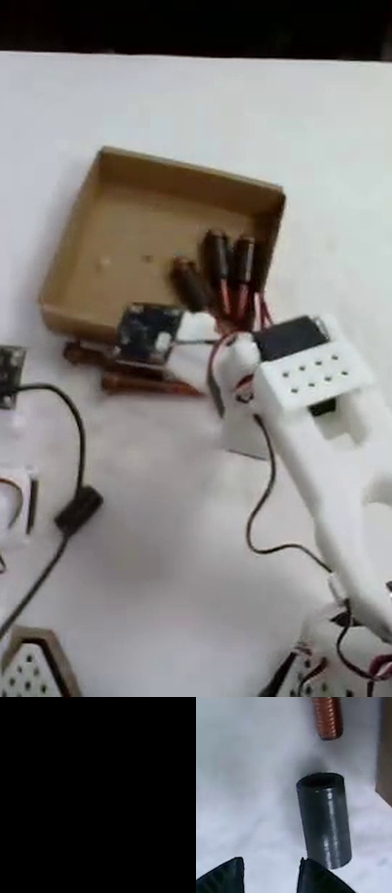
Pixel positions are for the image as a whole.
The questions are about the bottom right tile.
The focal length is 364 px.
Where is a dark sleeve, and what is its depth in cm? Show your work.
Location: (324, 826)
Edge pixels: (302, 823), (348, 818)
Size in pixels = √((348 - 302)² + (823 - 818)²) = 46 px
True size ≈ 1.8 cm
Depth = focal length · true size / size in pixels = 364 · 1.8 / 46 = 14.2 cm
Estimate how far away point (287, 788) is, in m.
0.150
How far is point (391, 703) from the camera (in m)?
0.135
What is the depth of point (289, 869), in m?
0.165
